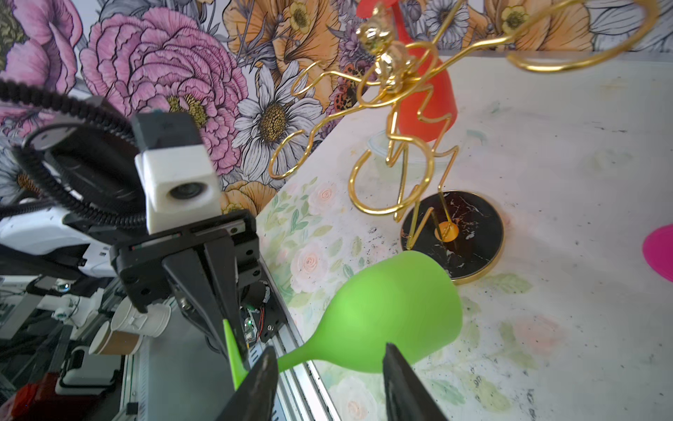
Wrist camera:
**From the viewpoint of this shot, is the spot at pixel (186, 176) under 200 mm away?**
yes

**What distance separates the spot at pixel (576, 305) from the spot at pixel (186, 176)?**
425 mm

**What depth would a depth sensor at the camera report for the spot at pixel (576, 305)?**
285 mm

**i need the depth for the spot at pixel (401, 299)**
165 mm

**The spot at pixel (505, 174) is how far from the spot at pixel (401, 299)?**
365 mm

